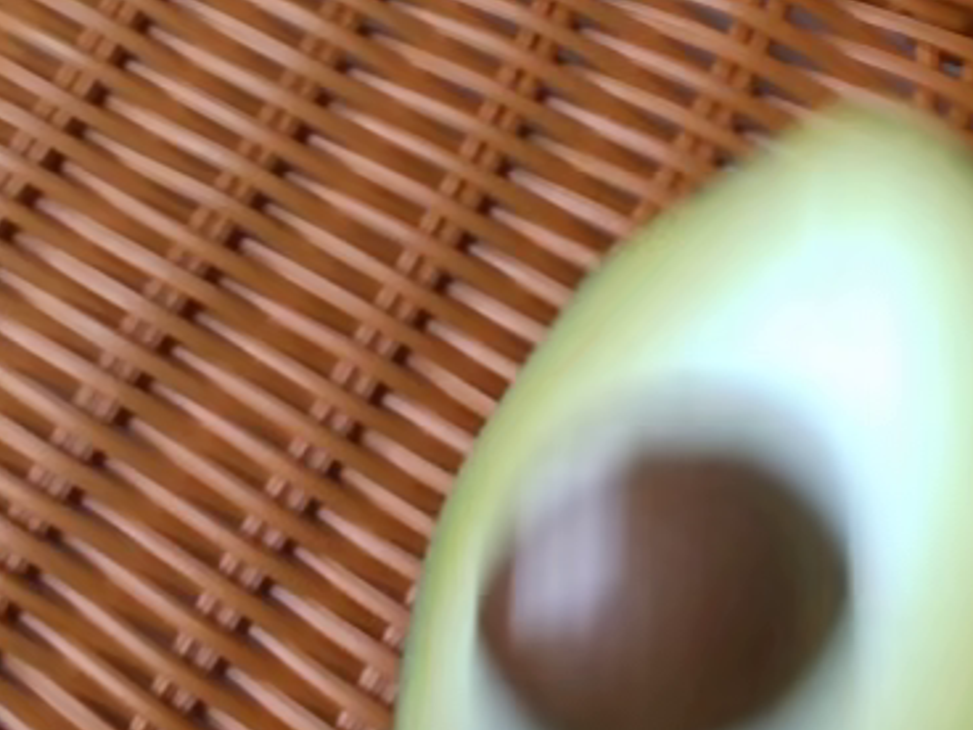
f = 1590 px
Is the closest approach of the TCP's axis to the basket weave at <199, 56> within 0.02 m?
Nope

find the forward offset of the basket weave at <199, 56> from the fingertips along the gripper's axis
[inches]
3.7

